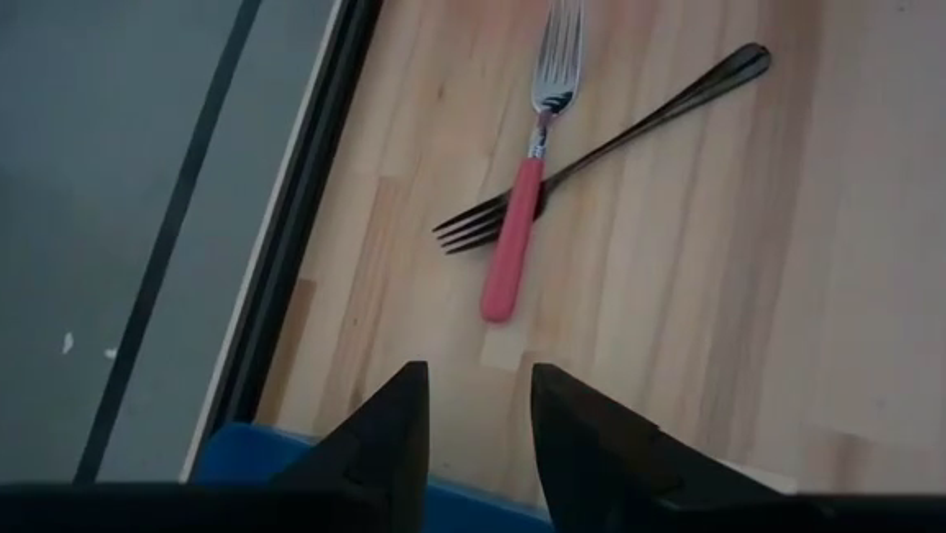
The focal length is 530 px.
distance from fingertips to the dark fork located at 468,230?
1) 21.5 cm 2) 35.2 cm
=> 1
